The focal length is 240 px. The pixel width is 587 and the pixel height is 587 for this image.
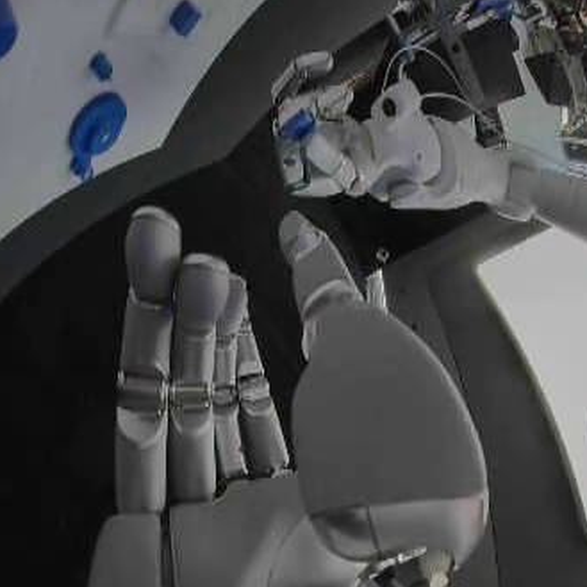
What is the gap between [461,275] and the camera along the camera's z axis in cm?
194.8

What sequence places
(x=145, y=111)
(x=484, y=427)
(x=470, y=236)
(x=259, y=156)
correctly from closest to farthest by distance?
(x=145, y=111)
(x=484, y=427)
(x=259, y=156)
(x=470, y=236)

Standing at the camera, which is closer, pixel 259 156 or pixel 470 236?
pixel 259 156

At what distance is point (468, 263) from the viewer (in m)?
1.964

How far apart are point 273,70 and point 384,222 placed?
2.665 metres

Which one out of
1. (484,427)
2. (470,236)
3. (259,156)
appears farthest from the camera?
(470,236)

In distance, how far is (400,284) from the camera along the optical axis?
2.546m

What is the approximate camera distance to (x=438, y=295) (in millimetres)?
2036

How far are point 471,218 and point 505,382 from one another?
1.731 meters

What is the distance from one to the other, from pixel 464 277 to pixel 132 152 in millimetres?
2439

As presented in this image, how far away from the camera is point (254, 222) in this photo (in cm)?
127.3

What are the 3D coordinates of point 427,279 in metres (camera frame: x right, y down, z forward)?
(1.385, -0.149, 2.272)

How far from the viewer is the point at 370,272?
3126mm

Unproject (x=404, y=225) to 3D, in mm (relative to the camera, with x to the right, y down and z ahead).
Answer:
(1331, -684, 2711)

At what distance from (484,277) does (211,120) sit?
7.438ft

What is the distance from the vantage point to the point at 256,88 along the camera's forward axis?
423 mm

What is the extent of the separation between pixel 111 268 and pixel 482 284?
2.386 metres

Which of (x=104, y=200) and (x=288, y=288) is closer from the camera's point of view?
(x=104, y=200)

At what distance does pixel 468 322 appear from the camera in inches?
63.77

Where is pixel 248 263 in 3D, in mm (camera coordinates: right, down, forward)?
(-208, -116, 1117)

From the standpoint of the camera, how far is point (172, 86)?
8.93 inches

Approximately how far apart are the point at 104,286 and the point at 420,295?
2.440m
